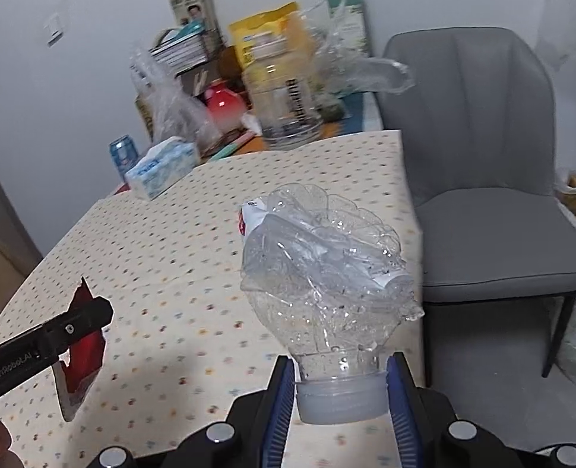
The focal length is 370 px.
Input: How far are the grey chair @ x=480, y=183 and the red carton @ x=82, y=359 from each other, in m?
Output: 1.027
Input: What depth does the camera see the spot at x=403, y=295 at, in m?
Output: 0.117
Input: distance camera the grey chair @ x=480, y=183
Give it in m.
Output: 0.933
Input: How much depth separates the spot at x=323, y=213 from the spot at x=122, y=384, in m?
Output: 0.163
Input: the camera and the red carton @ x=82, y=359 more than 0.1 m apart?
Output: Yes
